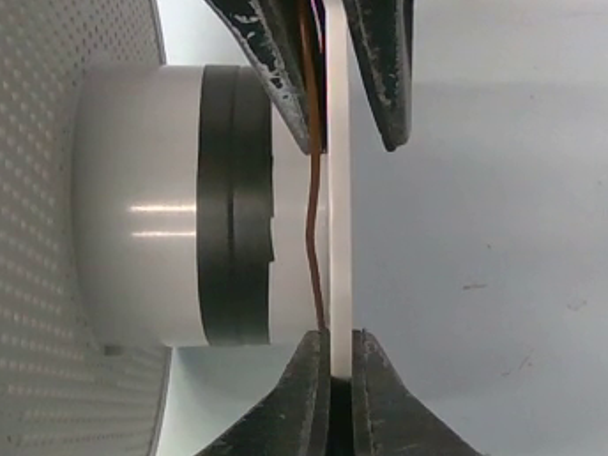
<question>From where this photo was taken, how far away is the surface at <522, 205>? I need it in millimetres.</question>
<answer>313mm.</answer>
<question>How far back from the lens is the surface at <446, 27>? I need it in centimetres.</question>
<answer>34.5cm.</answer>
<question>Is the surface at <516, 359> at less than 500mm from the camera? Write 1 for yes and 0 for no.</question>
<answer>1</answer>
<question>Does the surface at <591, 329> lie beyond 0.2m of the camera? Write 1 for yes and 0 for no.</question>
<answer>1</answer>
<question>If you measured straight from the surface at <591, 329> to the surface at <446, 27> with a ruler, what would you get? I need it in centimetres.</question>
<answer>16.3cm.</answer>
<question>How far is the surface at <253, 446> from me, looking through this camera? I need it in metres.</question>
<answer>0.085m.</answer>
